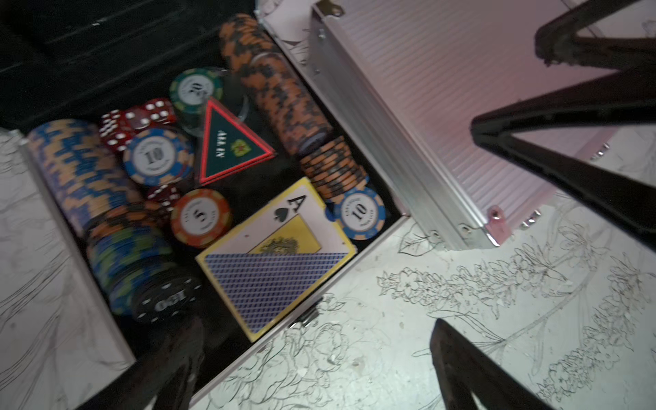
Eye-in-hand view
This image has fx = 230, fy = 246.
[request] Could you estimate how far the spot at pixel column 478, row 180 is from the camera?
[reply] It's 15.6 cm away.
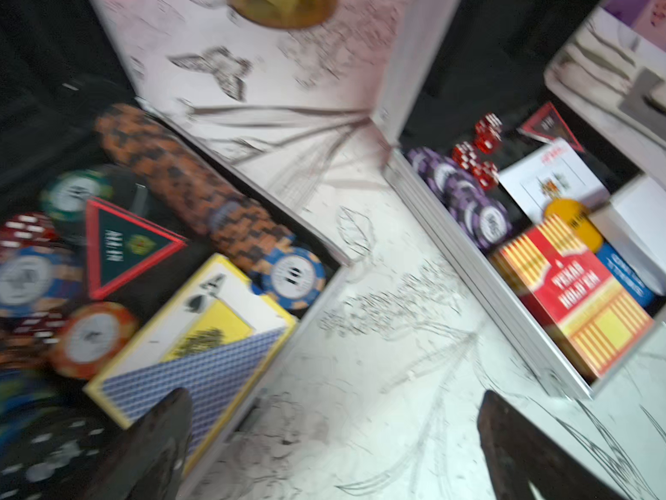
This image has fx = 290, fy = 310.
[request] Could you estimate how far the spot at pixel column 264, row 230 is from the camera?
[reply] It's 18.5 cm away.
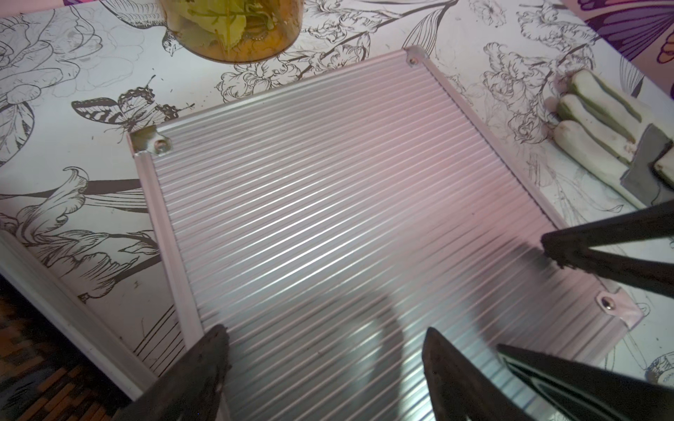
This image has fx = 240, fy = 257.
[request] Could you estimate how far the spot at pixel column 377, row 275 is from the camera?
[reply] It's 12.0 cm away.
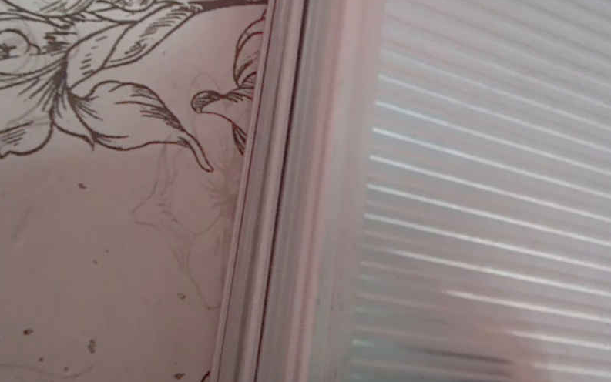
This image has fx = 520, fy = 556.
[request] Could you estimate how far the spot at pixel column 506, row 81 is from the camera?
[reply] It's 10.9 cm away.
